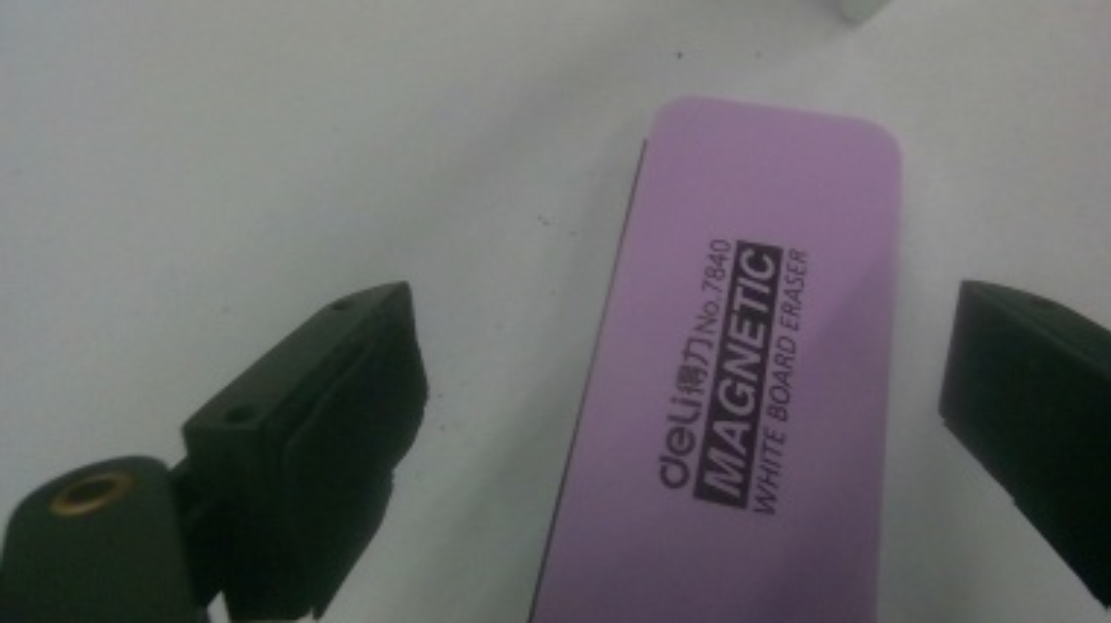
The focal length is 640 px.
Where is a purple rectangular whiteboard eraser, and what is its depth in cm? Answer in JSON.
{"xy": [717, 525], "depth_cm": 10.1}
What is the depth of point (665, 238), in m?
0.121
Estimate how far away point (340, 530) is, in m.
0.071
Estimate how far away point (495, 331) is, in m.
0.148
